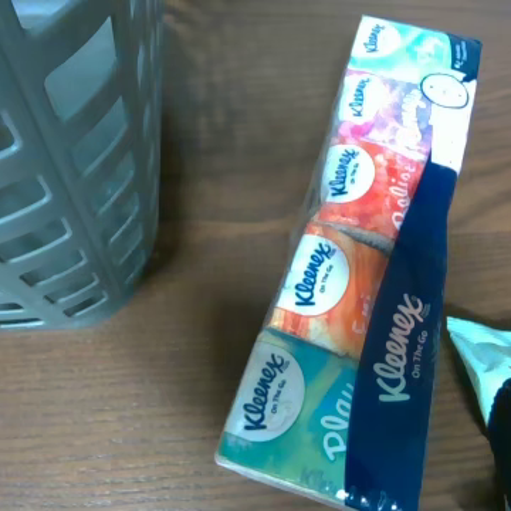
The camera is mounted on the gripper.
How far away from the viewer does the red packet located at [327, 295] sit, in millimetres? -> 189 mm.
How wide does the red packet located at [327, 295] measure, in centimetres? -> 3.6 cm.
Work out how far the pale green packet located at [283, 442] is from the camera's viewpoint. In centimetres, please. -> 16.5 cm.
